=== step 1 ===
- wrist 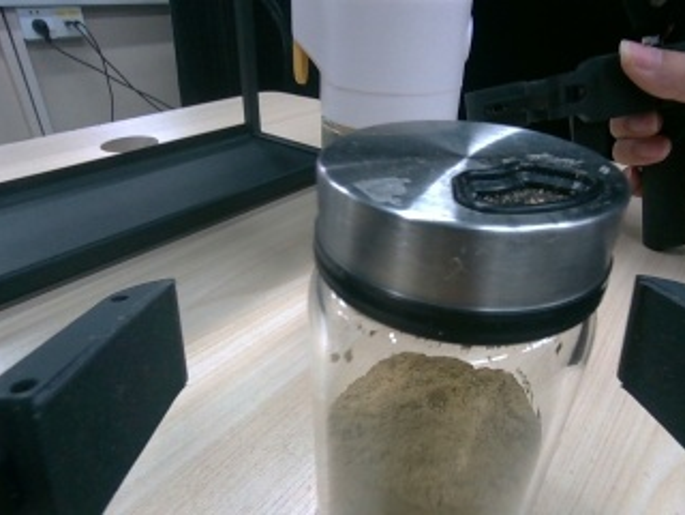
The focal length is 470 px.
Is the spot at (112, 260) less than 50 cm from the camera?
yep
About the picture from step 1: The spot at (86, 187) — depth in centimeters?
25.3 cm
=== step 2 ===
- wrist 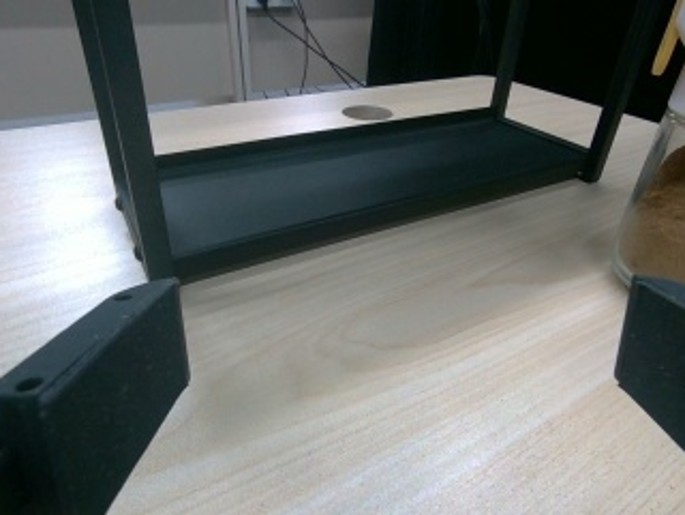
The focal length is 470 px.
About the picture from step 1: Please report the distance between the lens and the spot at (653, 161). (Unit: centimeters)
22.1 cm
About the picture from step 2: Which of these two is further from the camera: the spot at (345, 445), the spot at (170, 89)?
the spot at (170, 89)
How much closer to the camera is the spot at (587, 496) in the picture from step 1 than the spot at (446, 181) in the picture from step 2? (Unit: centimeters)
12.9 cm
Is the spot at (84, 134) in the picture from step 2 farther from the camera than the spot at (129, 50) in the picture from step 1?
nope
